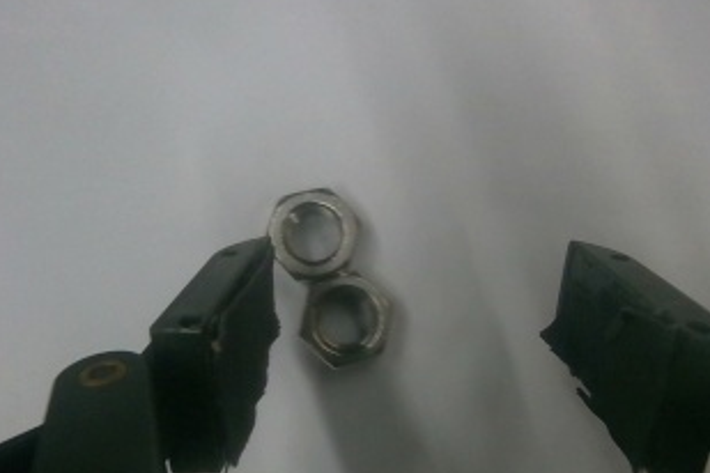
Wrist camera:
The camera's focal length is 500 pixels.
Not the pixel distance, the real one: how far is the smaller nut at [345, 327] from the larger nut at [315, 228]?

0.026 m

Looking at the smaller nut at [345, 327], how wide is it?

0.022 m

